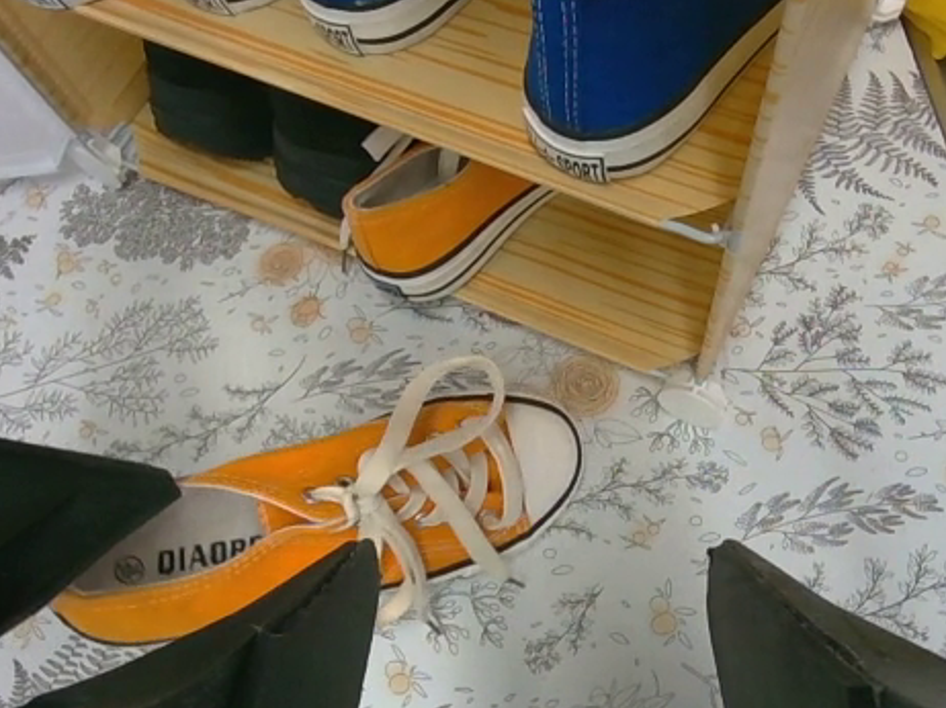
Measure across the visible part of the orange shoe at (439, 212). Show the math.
Real size ≈ 7.0 cm
Opposite edges: (392, 166), (487, 259)
Apparent size = √((487 - 392)² + (259 - 166)²) = 133 px
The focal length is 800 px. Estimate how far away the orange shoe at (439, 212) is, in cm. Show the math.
Distance from the camera = focal length × real size / apparent size = 800 × 7.0 / 133 = 42.1 cm
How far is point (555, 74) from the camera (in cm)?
27.8
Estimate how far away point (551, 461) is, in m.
0.430
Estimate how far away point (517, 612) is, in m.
0.419
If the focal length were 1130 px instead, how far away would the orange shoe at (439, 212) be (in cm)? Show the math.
Distance from the camera = focal length × real size / apparent size = 1130 × 7.0 / 133 = 59.5 cm
